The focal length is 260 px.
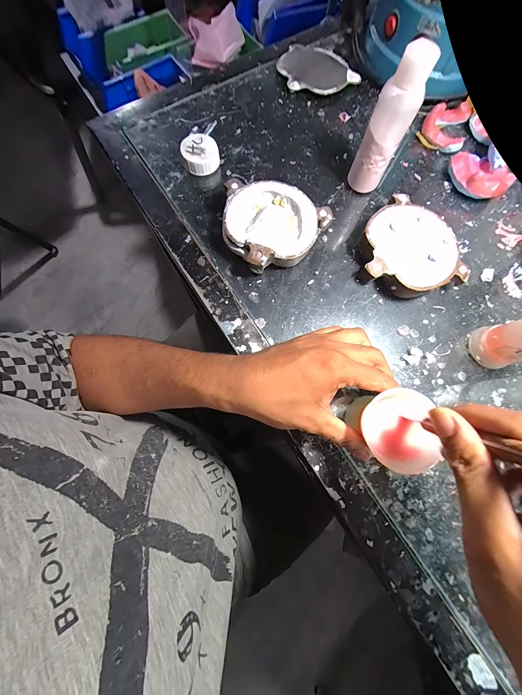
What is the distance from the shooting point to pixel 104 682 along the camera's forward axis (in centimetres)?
13.0

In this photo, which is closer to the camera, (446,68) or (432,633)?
(432,633)

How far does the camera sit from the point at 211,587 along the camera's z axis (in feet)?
0.811

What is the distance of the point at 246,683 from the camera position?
0.777m

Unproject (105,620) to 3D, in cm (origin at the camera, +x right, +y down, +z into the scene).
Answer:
(-8.8, 15.5, 14.6)

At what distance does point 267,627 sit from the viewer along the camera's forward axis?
0.829 meters

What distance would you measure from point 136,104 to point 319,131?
9.41 inches

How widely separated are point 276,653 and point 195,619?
981mm

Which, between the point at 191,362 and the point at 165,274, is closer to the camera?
the point at 191,362

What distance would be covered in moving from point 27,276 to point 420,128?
5.055 feet

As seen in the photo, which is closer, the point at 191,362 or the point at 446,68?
the point at 191,362

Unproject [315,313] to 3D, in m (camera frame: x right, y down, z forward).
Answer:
(0.058, -0.036, 0.276)

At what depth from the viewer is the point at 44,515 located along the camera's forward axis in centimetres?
15.0

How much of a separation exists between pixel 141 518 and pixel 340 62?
1.900 feet

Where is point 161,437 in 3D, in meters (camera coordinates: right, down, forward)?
(-0.117, 0.106, 0.305)

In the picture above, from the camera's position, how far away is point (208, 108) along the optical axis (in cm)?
32.6

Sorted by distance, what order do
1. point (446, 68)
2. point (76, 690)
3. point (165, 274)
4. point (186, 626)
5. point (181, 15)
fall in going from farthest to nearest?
point (165, 274) > point (181, 15) > point (446, 68) > point (186, 626) > point (76, 690)

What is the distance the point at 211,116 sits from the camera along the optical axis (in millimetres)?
326

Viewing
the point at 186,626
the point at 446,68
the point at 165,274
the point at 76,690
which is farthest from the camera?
the point at 165,274

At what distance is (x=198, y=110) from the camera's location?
12.83 inches

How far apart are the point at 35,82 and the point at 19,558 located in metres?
1.481

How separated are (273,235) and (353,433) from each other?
20.5cm

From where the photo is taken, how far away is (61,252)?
1.187 meters
